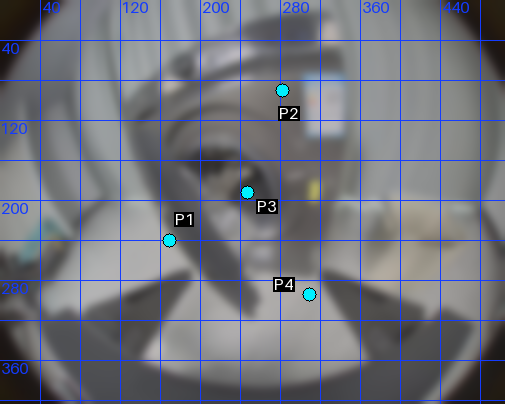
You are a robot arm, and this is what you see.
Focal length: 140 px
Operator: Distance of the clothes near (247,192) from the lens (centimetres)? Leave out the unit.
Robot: 53.8
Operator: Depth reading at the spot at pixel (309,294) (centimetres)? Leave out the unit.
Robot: 50.1
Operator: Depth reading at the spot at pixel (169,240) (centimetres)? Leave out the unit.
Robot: 93.0
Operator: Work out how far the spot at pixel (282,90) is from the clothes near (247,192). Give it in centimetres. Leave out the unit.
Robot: 38.6
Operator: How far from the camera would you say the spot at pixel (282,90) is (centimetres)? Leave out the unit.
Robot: 19.0
